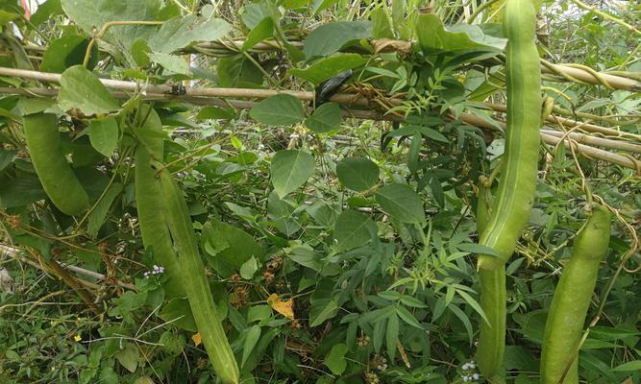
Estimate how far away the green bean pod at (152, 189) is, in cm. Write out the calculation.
Edge pixels: (143, 107), (169, 296)
Physical span ≈ 35.7 cm
Span in the image = √((169 - 143)² + (296 - 107)²) = 191 px
Focal length ≈ 560 px
Depth = focal length · physical span / span in the image = 560 · 35.7 / 191 = 104.7 cm
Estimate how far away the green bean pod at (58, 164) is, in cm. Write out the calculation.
Edge pixels: (33, 114), (74, 215)
Physical span ≈ 19.5 cm
Span in the image = √((74 - 33)² + (215 - 114)²) = 109 px
Depth = focal length · physical span / span in the image = 560 · 19.5 / 109 = 100.2 cm
